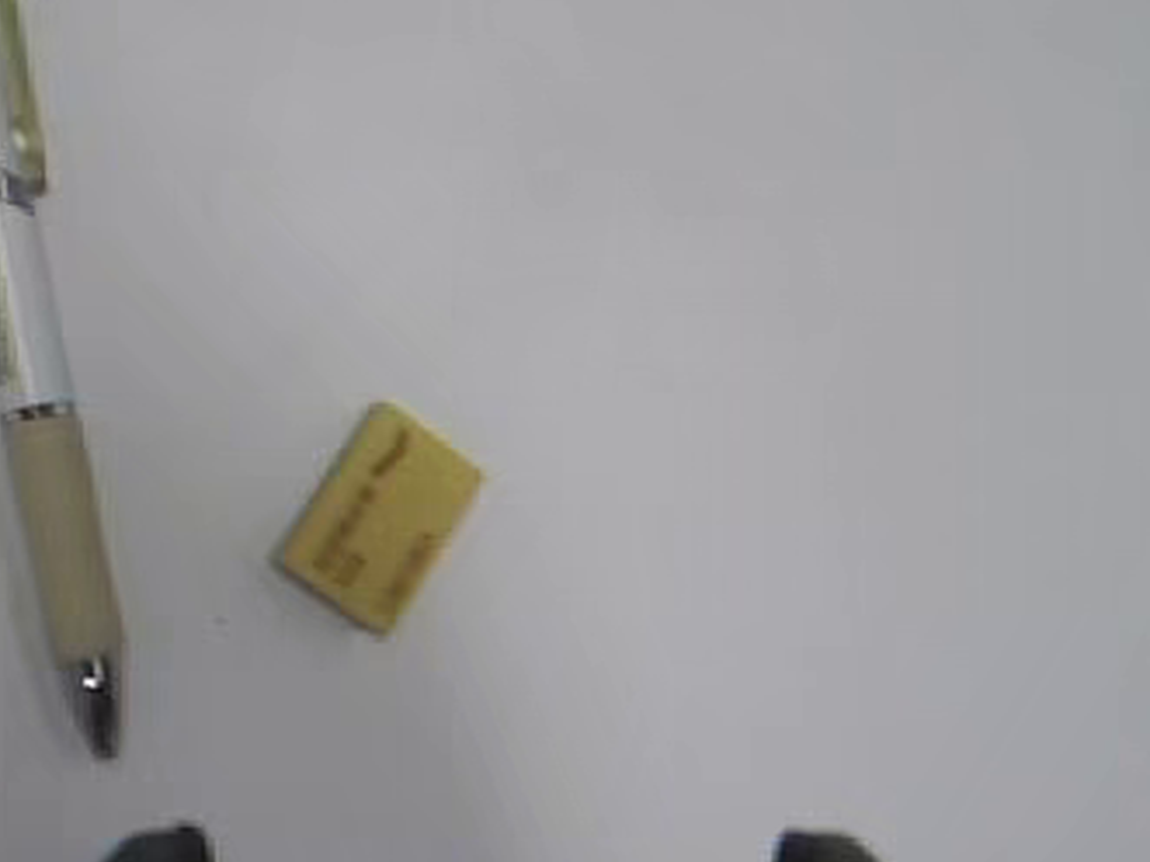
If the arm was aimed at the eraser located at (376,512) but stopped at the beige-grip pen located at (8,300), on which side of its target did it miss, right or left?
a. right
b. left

b.

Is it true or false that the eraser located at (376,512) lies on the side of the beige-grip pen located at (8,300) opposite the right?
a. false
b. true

a.

